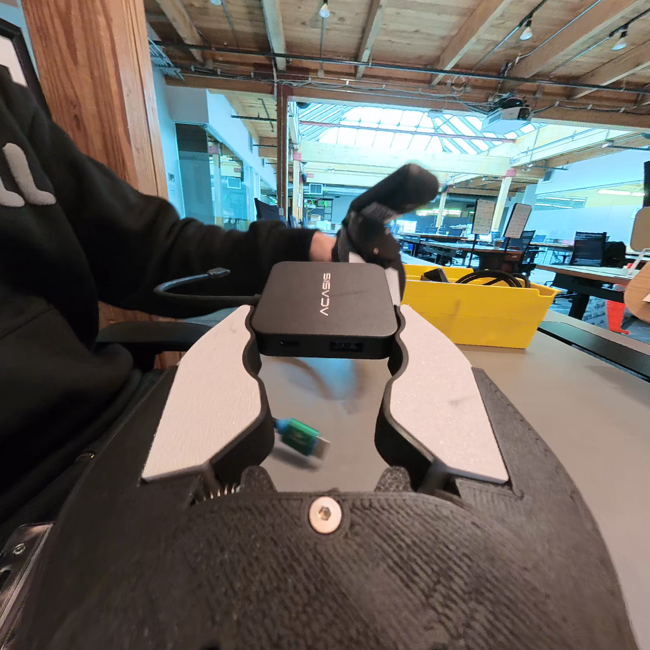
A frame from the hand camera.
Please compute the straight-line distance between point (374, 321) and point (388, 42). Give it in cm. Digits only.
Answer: 570.4
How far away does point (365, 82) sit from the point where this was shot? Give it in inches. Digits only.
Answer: 175.1
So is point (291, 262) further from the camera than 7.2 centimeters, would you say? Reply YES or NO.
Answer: YES
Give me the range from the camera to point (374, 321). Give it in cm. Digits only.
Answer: 11.1
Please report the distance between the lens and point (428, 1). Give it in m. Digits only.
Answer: 3.219
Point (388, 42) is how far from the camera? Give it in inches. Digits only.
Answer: 156.0
